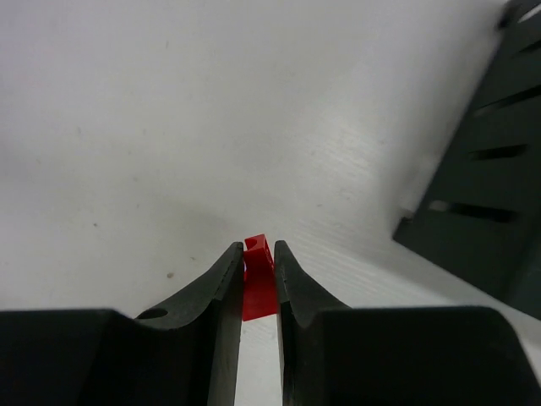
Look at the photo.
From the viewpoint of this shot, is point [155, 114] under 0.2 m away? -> No
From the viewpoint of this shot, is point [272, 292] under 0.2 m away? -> Yes
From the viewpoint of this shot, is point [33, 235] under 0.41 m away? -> Yes
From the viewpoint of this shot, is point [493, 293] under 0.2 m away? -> Yes
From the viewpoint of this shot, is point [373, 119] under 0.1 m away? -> No
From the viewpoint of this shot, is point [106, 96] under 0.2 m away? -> No
